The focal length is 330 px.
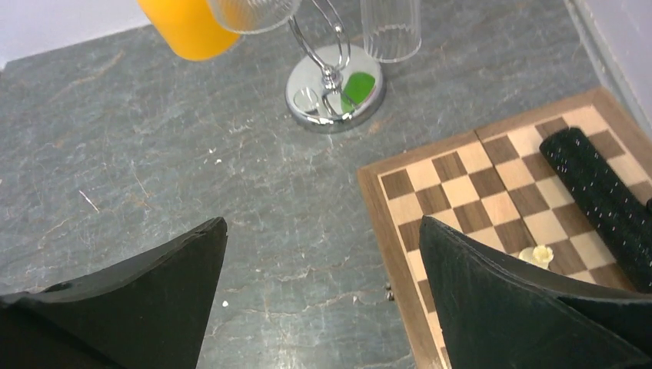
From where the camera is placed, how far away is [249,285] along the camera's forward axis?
0.400 m

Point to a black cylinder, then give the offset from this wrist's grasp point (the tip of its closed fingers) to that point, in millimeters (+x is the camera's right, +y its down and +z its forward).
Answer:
(607, 200), offset (246, -5, 135)

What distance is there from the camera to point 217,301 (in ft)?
1.322

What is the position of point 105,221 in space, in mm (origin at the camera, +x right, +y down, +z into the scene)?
(-331, 53, 499)

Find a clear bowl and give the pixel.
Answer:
[251, 12]

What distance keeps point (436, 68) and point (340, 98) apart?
0.138 metres

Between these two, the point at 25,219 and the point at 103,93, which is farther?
the point at 103,93

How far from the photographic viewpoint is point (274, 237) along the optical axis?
0.417 metres

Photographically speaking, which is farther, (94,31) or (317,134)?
(94,31)

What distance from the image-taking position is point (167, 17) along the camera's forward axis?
276 mm

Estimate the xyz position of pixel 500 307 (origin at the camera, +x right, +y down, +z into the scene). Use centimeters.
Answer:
(4.3, 3.0, 8.1)

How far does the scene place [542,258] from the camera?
0.931 ft

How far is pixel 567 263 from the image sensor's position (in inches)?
11.90

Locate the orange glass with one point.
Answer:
(188, 28)

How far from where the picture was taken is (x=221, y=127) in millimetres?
513

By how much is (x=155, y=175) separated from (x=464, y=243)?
0.506m

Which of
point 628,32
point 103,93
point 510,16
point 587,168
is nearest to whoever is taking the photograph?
point 587,168

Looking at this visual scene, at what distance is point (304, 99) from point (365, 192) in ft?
0.574

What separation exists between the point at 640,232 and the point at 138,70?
0.755 m

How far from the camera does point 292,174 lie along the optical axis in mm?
447
